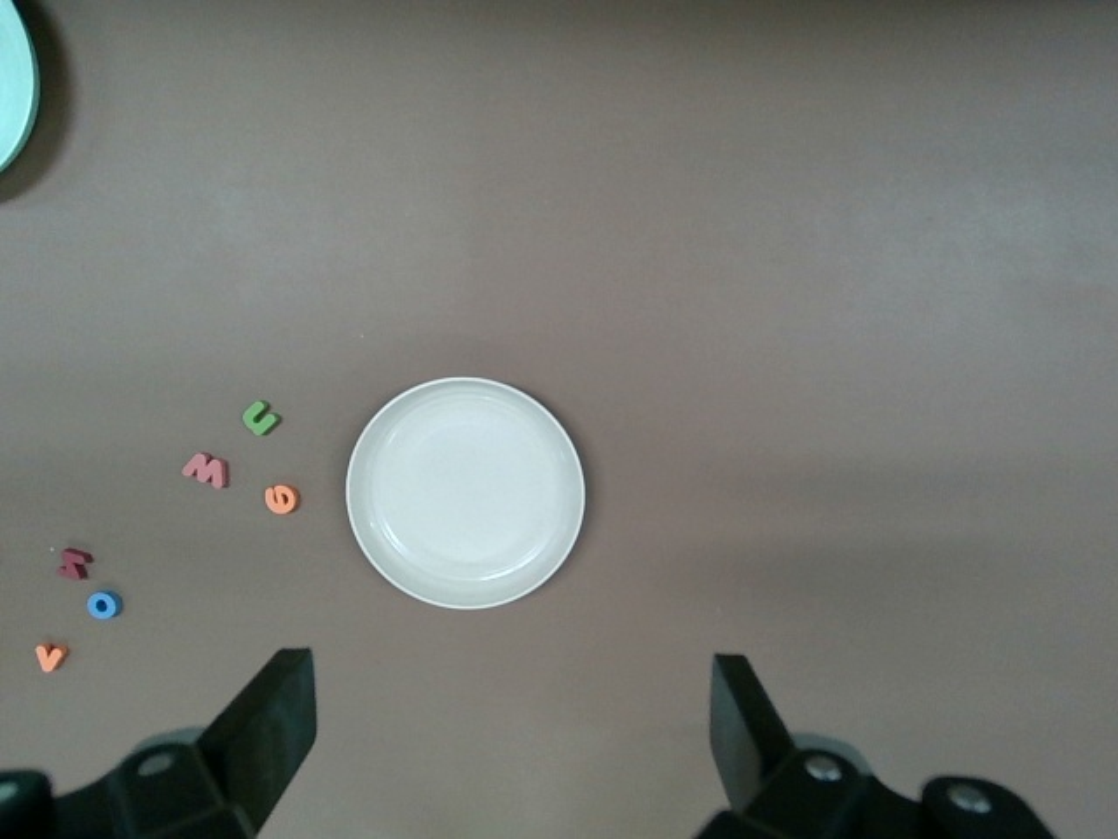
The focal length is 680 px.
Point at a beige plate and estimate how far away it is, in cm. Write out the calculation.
Position in the image: (465, 493)
Edge pixels: (346, 493), (586, 493)
Size in the image = 586 - 346 = 240 px
Actual size ~ 20.1 cm
Distance = focal length * actual size / size in the image = 680 * 20.1 / 240 = 57.0 cm
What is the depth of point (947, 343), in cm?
56.4
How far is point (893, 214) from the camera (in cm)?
55.0
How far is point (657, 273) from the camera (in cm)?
55.9
